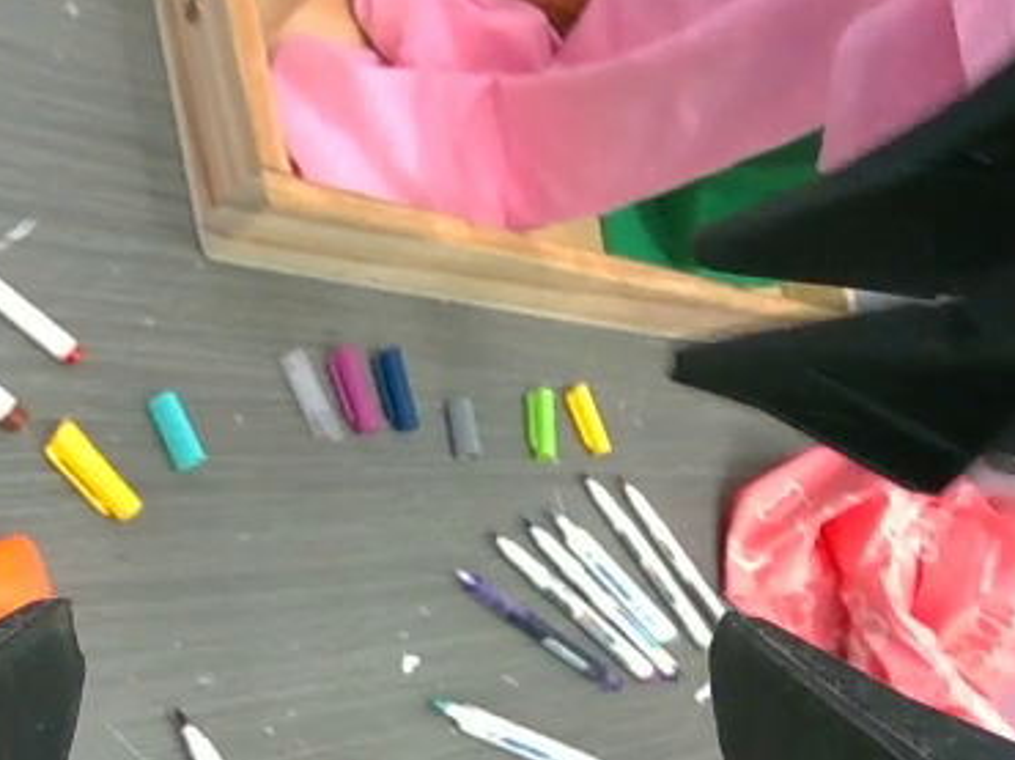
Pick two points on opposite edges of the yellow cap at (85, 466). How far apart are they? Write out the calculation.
True size ≈ 4.1 cm
Opposite edges: (54, 433), (133, 518)
Size in pixels = √((133 − 54)² + (518 − 433)²) = 116 px
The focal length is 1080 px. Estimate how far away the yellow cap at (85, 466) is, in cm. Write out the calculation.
Distance = focal length × true size ÷ size in pixels = 1080 × 4.1 ÷ 116 = 38.2 cm
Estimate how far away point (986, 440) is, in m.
0.26
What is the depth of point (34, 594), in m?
0.36
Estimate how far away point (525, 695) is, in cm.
52.4
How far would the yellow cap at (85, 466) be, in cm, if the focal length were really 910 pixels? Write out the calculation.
Distance = focal length × true size ÷ size in pixels = 910 × 4.1 ÷ 116 = 32.2 cm
